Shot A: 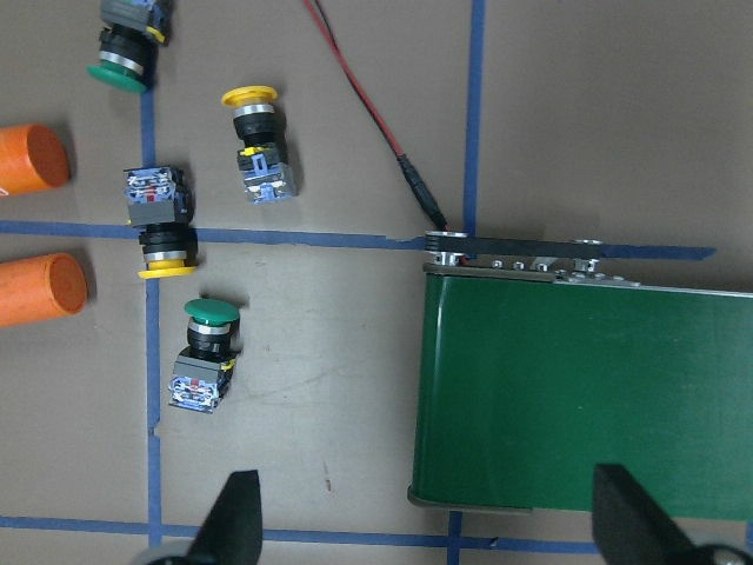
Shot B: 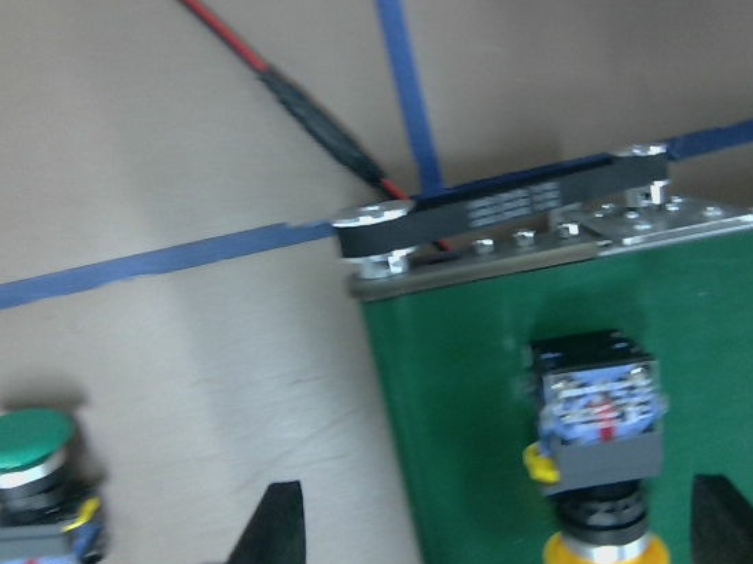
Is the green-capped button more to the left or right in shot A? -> left
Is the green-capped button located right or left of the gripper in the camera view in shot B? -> left
